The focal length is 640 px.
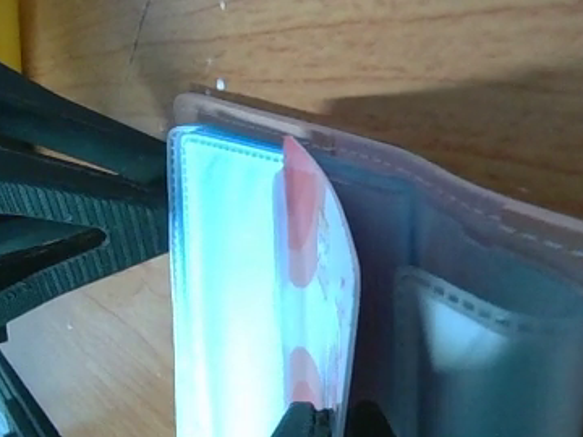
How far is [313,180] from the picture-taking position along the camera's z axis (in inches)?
4.19

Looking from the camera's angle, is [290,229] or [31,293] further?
[31,293]

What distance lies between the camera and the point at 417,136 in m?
0.09

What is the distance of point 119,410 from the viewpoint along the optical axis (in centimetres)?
27.9

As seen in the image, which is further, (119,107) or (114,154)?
(119,107)

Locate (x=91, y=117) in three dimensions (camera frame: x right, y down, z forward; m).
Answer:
(-0.048, -0.024, 0.154)

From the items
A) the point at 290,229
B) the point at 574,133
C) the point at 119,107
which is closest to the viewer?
the point at 574,133

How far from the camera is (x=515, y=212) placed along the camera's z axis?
0.08m

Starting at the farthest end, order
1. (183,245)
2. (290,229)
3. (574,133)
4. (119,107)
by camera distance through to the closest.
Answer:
(119,107), (183,245), (290,229), (574,133)

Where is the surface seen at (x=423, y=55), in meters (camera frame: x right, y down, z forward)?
(0.019, -0.023, 0.090)

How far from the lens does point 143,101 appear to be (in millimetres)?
180

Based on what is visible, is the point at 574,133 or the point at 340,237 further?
the point at 340,237

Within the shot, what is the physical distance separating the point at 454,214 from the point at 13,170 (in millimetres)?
92

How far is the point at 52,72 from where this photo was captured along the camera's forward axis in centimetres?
24.9

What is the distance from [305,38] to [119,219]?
2.39 inches

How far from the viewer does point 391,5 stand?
93 mm

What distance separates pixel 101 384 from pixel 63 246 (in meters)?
0.16

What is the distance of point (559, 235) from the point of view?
0.08 meters

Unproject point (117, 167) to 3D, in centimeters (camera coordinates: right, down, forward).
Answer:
(-4.3, -1.3, 15.9)

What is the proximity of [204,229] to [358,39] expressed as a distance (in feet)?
0.20

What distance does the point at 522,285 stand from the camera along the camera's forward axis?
81mm

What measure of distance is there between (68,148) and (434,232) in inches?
3.96

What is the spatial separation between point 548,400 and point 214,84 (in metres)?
0.10
